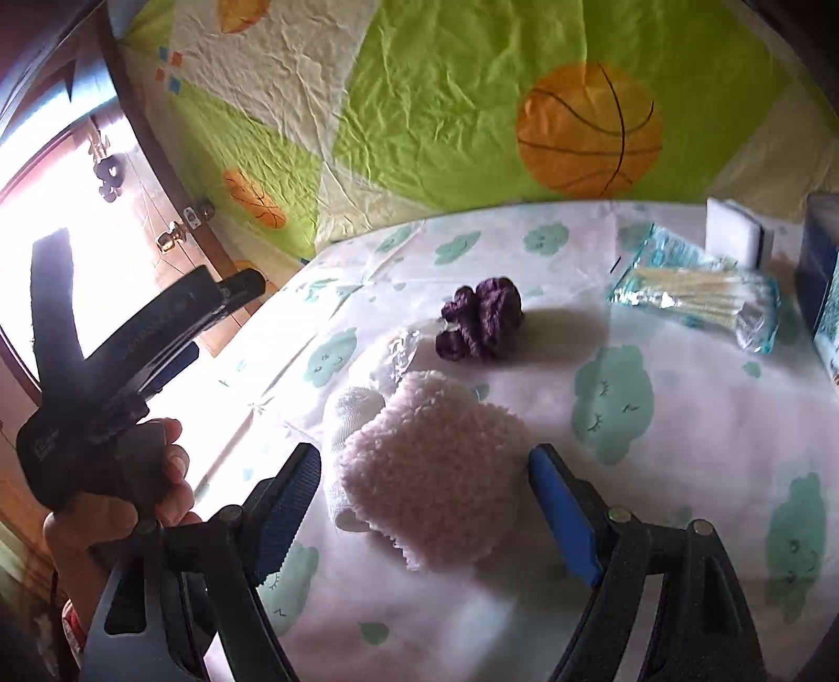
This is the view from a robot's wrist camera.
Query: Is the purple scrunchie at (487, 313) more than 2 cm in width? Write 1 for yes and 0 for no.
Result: 1
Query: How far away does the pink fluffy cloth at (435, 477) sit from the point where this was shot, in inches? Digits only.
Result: 4.2
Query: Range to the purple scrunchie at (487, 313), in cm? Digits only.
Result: 17.4
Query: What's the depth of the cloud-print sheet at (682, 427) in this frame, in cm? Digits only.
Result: 11.0
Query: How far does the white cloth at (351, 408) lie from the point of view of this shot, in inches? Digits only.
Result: 6.4
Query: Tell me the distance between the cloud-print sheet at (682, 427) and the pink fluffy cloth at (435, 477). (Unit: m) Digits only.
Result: 0.116
